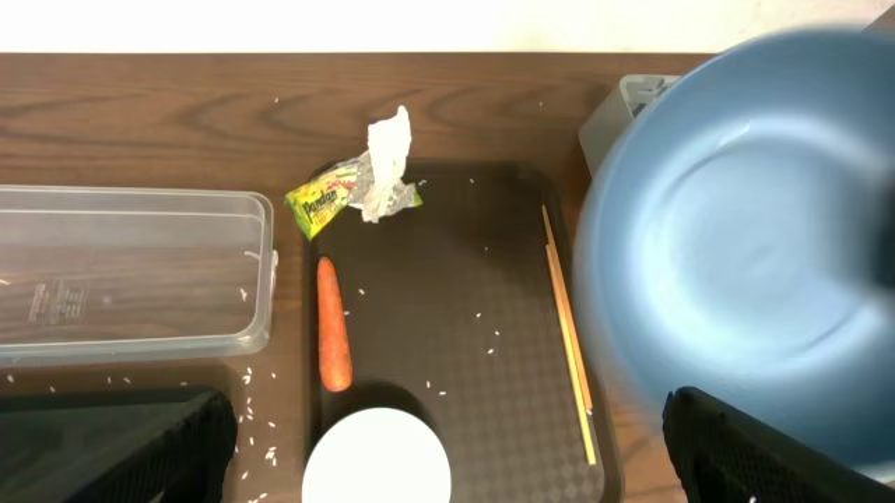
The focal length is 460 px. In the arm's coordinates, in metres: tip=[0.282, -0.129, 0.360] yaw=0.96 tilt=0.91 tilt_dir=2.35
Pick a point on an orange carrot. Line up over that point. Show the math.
Orange carrot: at (337, 372)
Where the gripper would land: (362, 448)
Offset right in the image: about -0.028 m
Offset up in the image: about 0.064 m
Image right, in the arm's axes = (cos(yaw), sin(yaw)) = (cos(0.96), sin(0.96)) = (0.574, 0.819)
Image up, in the arm's axes = (-sin(yaw), cos(yaw)) = (-0.819, 0.574)
Move = offset right * image right + offset up * image up = -0.028 * (0.574, 0.819) + 0.064 * (-0.819, 0.574) = (-0.068, 0.014) m
New position = tip + move = (0.282, -0.129) + (-0.068, 0.014) = (0.214, -0.115) m
Length of the move = sqrt((-0.068)^2 + 0.014^2) = 0.069 m
Already lined up (within 0.02 m)? 0.069 >= 0.02, so no
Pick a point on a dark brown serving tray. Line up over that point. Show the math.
Dark brown serving tray: at (445, 264)
Where the gripper would land: (362, 448)
Offset right in the image: about 0.076 m
Offset up in the image: about 0.190 m
Image right, in the arm's axes = (cos(yaw), sin(yaw)) = (cos(0.96), sin(0.96)) = (0.574, 0.819)
Image up, in the arm's axes = (-sin(yaw), cos(yaw)) = (-0.819, 0.574)
Move = offset right * image right + offset up * image up = 0.076 * (0.574, 0.819) + 0.190 * (-0.819, 0.574) = (-0.112, 0.171) m
New position = tip + move = (0.282, -0.129) + (-0.112, 0.171) = (0.170, 0.042) m
Length of the move = sqrt((-0.112)^2 + 0.171^2) = 0.204 m
Already lined up (within 0.02 m)? 0.204 >= 0.02, so no
